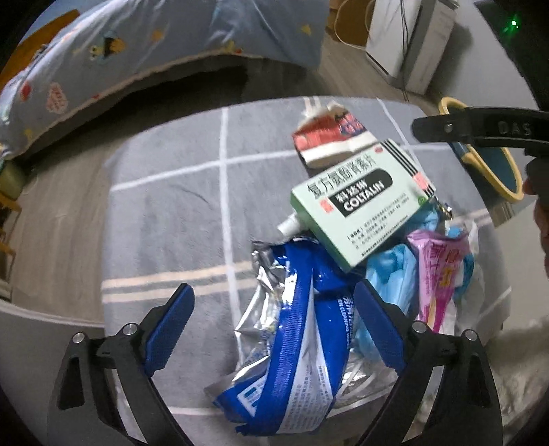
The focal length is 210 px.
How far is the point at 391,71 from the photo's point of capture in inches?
26.84

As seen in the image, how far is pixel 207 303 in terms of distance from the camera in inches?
6.42

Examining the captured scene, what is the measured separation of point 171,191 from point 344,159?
19.1cm

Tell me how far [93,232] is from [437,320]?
0.720 m

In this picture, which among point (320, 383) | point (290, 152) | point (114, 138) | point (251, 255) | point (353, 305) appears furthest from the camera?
point (114, 138)

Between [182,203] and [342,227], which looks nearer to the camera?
[342,227]

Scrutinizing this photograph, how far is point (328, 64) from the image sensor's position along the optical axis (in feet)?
2.542

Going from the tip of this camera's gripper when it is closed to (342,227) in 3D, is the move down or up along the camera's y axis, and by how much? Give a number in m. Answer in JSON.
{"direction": "up", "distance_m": 0.034}

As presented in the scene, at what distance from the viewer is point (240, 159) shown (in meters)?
0.222

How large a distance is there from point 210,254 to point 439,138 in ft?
0.674

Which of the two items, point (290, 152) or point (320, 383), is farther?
point (290, 152)

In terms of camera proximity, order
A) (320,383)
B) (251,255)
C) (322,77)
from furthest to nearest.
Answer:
1. (322,77)
2. (251,255)
3. (320,383)

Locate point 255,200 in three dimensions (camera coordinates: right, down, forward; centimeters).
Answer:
(-1.9, -2.5, 20.3)

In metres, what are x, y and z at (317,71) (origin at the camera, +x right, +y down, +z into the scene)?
(0.187, -0.676, 0.729)

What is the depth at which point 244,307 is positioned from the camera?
0.163 m

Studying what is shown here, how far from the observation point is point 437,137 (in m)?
0.103

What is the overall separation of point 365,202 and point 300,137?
4.52 inches

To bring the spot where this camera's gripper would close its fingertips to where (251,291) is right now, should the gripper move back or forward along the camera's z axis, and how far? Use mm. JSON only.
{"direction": "forward", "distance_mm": 37}

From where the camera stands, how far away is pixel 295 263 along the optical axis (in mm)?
139

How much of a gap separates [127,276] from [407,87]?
47.58 inches

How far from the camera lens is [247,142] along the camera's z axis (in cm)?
23.2

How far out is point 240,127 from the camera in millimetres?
243

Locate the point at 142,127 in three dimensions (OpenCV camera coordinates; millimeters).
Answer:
(-473, -354, 582)

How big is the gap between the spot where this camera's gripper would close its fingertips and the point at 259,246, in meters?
0.039

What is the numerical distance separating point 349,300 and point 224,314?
3.95 inches

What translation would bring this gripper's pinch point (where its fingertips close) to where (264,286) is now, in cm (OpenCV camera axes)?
(-0.8, 1.2, 3.2)

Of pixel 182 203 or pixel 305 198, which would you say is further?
pixel 182 203
